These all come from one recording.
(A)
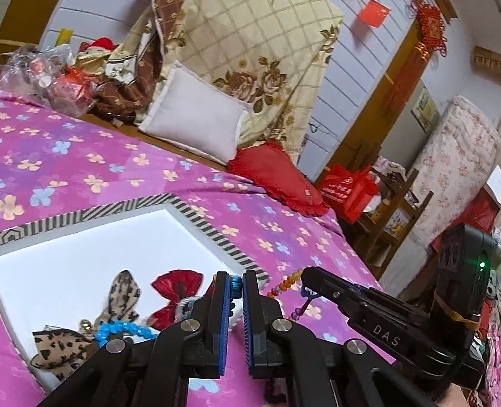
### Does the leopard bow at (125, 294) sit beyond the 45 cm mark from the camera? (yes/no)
no

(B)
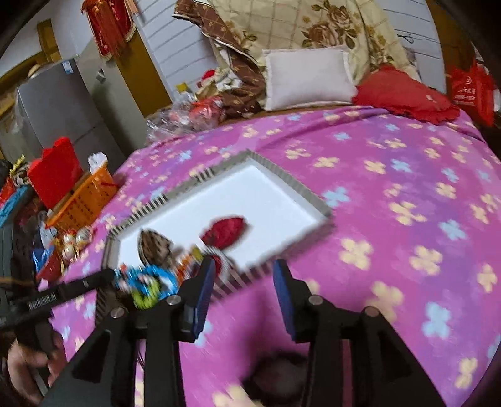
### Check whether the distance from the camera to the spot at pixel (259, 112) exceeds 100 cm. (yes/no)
no

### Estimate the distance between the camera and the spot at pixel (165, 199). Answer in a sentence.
Measured from the camera, the spot at pixel (165, 199) is 33.9 cm away.

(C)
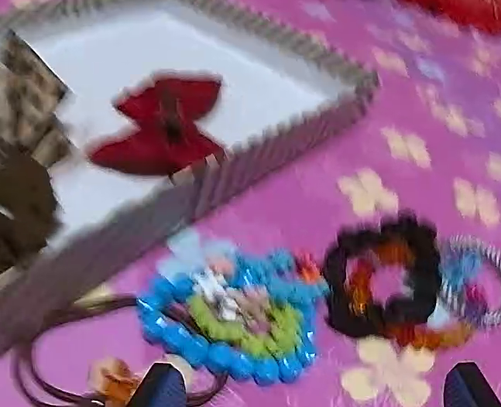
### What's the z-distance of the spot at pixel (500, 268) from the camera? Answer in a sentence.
The spot at pixel (500, 268) appears at a camera distance of 24.3 cm.

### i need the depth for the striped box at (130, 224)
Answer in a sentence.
The striped box at (130, 224) is at a depth of 17.9 cm.

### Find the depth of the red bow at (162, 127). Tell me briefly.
The red bow at (162, 127) sits 24.8 cm from the camera.

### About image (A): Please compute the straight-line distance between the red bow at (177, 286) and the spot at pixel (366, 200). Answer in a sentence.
The distance of the red bow at (177, 286) from the spot at pixel (366, 200) is about 128.0 cm.

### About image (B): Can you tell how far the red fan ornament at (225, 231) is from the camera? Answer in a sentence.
The photo places the red fan ornament at (225, 231) at a depth of 23.6 cm.

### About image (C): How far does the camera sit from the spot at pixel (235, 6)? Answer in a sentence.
The spot at pixel (235, 6) lies at roughly 37.1 cm from the camera.

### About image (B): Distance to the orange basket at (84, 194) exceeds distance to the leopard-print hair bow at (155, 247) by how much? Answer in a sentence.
Behind the leopard-print hair bow at (155, 247), at a greater camera distance, sits the orange basket at (84, 194), by 22.7 cm.

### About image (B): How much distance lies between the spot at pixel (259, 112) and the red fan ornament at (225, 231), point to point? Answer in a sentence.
Taking depth into account, the spot at pixel (259, 112) and the red fan ornament at (225, 231) are 73.1 cm apart.

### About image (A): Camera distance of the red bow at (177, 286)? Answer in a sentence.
The red bow at (177, 286) appears at a camera distance of 26.9 cm.

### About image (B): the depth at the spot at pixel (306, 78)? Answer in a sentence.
The depth at the spot at pixel (306, 78) is 61.7 cm.

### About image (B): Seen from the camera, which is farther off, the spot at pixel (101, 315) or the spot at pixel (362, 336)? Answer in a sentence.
Of the spot at pixel (101, 315) and the spot at pixel (362, 336), the more distant from the viewpoint is the spot at pixel (101, 315).

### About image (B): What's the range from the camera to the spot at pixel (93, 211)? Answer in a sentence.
The photo places the spot at pixel (93, 211) at a depth of 50.4 cm.

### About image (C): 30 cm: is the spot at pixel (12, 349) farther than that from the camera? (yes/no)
no

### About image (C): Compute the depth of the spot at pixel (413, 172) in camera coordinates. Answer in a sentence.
Looking through the camera, the spot at pixel (413, 172) is about 30.1 cm away.

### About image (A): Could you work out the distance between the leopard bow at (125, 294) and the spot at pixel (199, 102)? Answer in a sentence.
Between the leopard bow at (125, 294) and the spot at pixel (199, 102), the distance is 88.1 cm.

